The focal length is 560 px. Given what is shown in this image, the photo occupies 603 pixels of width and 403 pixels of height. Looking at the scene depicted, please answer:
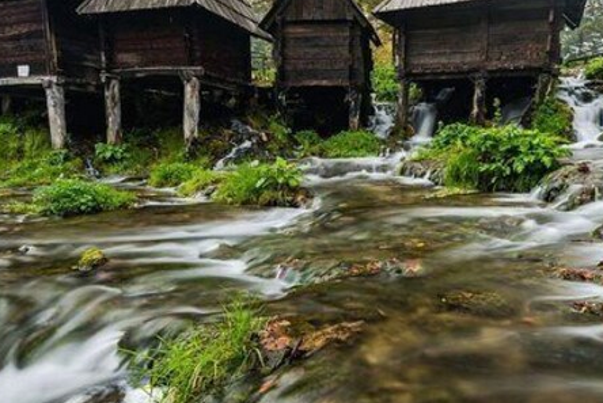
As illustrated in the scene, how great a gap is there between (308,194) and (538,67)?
9183 mm

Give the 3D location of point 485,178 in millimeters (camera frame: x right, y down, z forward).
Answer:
(3220, -396, 9593)

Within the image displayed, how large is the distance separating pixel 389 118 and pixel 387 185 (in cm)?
1021

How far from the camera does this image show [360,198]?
9.57 m

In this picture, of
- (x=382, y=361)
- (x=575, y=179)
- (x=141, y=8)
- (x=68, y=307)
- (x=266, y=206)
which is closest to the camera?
(x=382, y=361)

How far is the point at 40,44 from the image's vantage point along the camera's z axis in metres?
17.3

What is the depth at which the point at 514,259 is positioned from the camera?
508 cm

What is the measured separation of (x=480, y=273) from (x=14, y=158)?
16.5 meters

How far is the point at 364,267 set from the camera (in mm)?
4898

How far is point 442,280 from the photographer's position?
447cm

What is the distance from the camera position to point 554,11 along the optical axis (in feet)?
49.3

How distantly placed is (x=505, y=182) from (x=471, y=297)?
5.92m

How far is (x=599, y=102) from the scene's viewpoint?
17479 mm

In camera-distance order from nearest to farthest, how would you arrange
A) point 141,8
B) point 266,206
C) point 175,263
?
point 175,263 < point 266,206 < point 141,8

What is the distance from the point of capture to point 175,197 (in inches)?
453

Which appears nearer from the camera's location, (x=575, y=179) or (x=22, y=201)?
(x=575, y=179)

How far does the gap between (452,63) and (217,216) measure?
10631 millimetres

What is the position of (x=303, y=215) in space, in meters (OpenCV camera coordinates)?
(0.05, 0.22, 8.68)

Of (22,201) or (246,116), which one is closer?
(22,201)

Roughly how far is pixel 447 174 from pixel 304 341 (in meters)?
7.70

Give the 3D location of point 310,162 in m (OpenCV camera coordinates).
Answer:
(0.28, -1.06, 15.44)

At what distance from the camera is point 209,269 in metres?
5.65

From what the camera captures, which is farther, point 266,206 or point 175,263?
point 266,206
